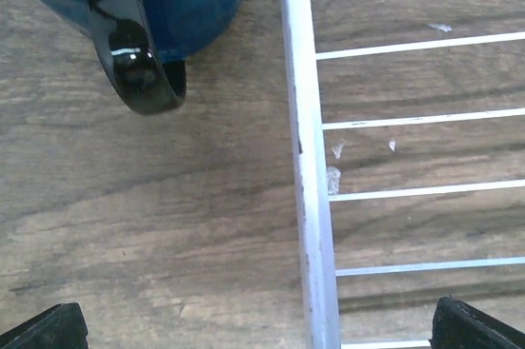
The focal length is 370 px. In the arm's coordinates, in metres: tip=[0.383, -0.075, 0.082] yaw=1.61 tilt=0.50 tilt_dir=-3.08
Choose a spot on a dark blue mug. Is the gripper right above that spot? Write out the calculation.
Dark blue mug: pixel (172, 23)
Spot straight below the gripper: (261, 276)
Gap right in the picture ≈ -0.028 m
Gap up in the picture ≈ 0.094 m
Picture right, in the arm's axes = (cos(yaw), sin(yaw)) = (cos(1.61), sin(1.61)) = (-0.039, 0.999)
Picture up, in the arm's axes = (-sin(yaw), cos(yaw)) = (-0.999, -0.039)
Move = gap right * picture right + gap up * picture up = -0.028 * (-0.039, 0.999) + 0.094 * (-0.999, -0.039) = (-0.093, -0.032) m
New position = tip + move = (0.383, -0.075) + (-0.093, -0.032) = (0.290, -0.107) m
Length of the move = sqrt((-0.093)^2 + (-0.032)^2) = 0.098 m
Lined up (within 0.02 m)? 0.098 >= 0.02, so no
